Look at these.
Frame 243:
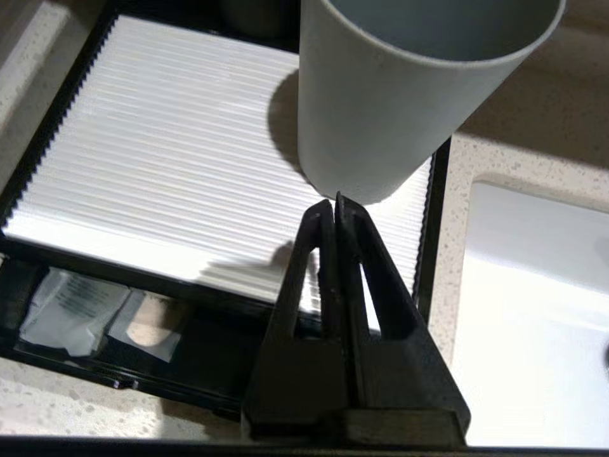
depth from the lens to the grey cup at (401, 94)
111 mm
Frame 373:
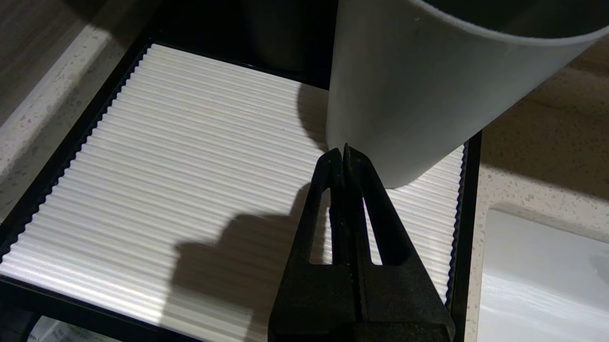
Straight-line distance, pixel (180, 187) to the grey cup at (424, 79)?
126 mm
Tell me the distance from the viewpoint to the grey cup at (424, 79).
88 mm
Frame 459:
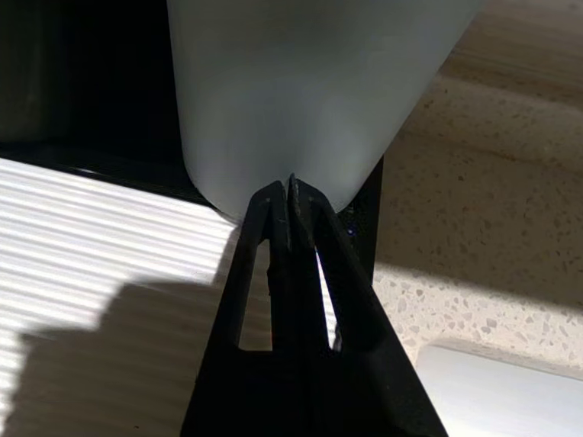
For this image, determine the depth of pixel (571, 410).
248 mm
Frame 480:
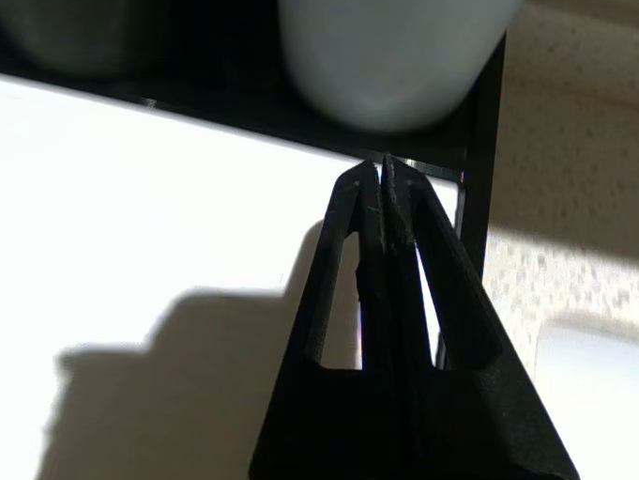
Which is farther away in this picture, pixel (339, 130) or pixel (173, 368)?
pixel (339, 130)
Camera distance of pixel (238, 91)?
174 mm
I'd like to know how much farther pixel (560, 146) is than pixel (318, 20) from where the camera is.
100 mm
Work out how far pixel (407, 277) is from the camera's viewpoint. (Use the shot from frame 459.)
226 mm
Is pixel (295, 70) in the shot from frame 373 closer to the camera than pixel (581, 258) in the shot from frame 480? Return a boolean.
true
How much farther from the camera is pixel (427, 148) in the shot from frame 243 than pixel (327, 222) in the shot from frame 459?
34 mm
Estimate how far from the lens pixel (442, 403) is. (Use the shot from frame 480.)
82 mm
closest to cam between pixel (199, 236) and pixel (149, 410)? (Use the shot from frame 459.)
pixel (149, 410)
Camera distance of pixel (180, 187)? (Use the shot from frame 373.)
168 mm
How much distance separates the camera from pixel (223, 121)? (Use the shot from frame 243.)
219 mm
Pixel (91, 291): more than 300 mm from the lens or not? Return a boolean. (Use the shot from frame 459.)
false
